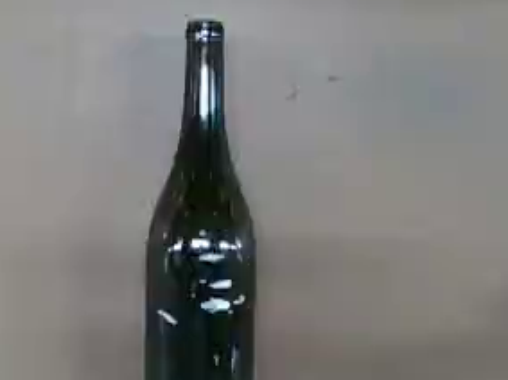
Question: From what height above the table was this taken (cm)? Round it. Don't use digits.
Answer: fifty-seven centimetres

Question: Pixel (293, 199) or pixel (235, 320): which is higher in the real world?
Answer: pixel (235, 320)

